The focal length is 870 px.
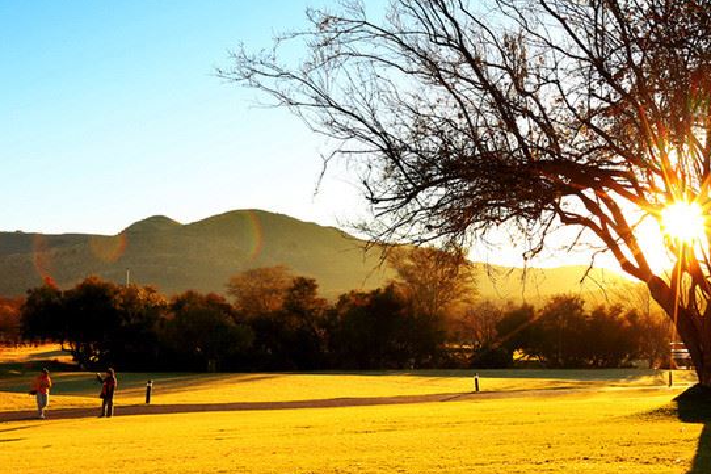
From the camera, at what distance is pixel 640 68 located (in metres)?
15.5

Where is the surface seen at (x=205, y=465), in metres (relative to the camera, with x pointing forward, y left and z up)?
(14.22, 2.34, -3.61)

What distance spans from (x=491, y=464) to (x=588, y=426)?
5901mm

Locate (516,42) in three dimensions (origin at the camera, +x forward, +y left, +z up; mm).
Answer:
(18878, -3526, 4258)

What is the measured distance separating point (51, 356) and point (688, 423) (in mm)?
64080

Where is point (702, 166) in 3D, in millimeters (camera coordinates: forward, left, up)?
(16691, -6880, 1407)

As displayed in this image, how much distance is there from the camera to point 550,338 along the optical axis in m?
62.0

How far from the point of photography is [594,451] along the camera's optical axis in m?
13.8

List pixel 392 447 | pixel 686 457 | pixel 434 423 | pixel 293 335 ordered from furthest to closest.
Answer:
1. pixel 293 335
2. pixel 434 423
3. pixel 392 447
4. pixel 686 457

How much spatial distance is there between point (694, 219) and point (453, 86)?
5.79m

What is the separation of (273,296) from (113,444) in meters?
60.8

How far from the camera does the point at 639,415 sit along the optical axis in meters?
19.4

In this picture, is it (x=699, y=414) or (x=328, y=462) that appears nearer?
(x=328, y=462)

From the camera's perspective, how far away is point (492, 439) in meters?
16.2

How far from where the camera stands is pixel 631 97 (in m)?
16.1

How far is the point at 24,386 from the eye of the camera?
46.2 m

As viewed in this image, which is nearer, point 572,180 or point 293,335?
point 572,180

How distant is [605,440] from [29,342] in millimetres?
63224

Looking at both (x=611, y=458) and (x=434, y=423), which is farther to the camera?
(x=434, y=423)

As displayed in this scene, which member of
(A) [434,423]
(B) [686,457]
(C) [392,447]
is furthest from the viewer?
(A) [434,423]

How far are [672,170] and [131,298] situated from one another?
51716 mm

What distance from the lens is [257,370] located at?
61415mm

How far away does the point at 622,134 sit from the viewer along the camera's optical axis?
55.9 ft
